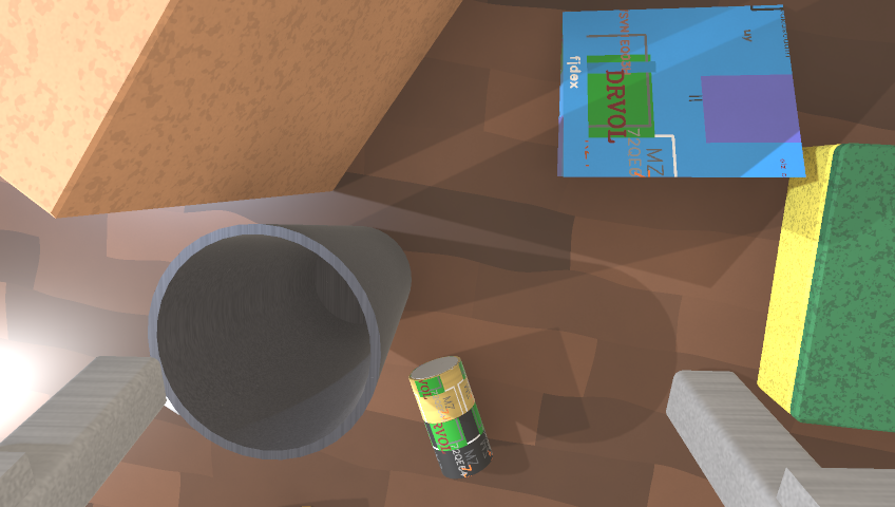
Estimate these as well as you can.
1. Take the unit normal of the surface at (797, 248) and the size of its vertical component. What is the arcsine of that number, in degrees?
0 deg
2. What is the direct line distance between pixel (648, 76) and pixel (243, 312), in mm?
189 millimetres
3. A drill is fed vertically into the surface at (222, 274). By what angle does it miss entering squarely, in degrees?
84 deg
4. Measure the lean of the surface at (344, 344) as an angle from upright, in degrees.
6 deg
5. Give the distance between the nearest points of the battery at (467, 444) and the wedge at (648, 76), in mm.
95 millimetres
